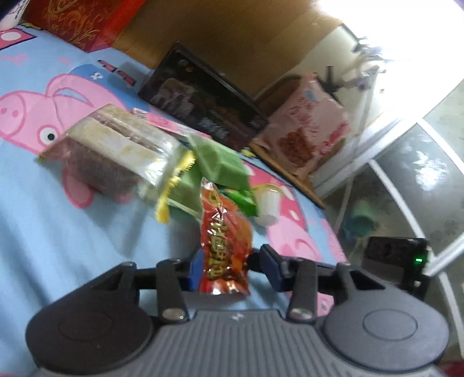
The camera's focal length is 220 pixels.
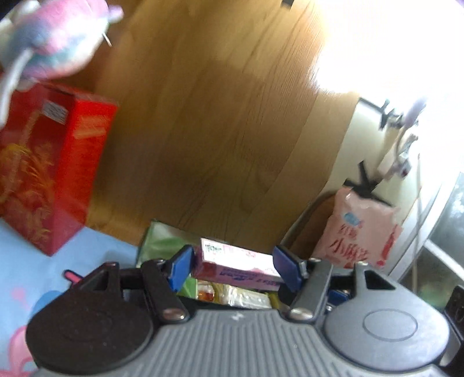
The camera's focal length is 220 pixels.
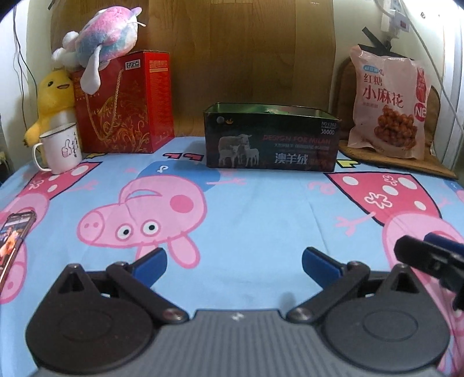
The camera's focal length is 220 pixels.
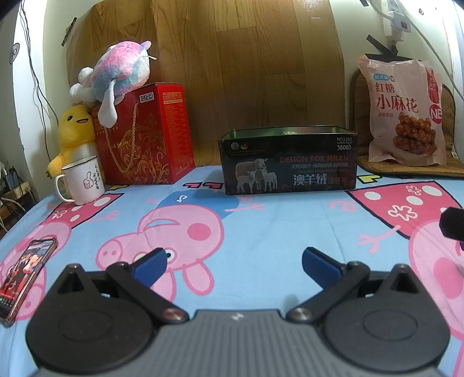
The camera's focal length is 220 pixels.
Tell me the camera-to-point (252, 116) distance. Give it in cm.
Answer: 44.3 centimeters
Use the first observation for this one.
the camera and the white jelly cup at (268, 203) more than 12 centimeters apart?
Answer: yes
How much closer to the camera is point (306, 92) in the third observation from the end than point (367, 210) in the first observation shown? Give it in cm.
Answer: 35.2 centimeters
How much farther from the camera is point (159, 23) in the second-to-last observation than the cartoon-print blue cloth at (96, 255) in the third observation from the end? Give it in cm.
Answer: 9.0 centimeters
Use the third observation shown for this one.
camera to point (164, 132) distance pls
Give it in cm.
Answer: 39.9 centimeters
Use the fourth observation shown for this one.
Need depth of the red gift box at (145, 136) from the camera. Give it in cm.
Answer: 36.7 centimeters
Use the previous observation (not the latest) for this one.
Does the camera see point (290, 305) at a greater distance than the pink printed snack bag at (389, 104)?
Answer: no
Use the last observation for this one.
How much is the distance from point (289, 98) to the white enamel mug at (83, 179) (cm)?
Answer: 44.9 centimeters
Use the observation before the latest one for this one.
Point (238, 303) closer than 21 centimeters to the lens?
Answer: yes
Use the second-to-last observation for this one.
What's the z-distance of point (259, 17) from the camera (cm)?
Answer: 31.5 centimeters
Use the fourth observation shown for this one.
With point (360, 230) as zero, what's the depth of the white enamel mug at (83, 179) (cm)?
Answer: 14.1 centimeters
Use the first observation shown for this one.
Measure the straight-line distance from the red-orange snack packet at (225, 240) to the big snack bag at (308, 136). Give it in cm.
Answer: 43.2 centimeters
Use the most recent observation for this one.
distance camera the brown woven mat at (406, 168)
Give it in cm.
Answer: 30.0 centimeters
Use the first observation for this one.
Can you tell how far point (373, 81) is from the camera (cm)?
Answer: 49.8 centimeters
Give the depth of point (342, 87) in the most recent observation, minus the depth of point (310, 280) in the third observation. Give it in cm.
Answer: 21.9 centimeters
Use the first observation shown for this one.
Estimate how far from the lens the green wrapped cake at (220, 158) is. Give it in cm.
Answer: 20.9 centimeters
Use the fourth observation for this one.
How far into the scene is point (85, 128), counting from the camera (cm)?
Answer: 37.6 centimeters
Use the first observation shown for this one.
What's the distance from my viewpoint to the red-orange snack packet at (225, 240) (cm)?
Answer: 14.6 centimeters
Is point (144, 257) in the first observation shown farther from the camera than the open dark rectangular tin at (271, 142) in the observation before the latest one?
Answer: no
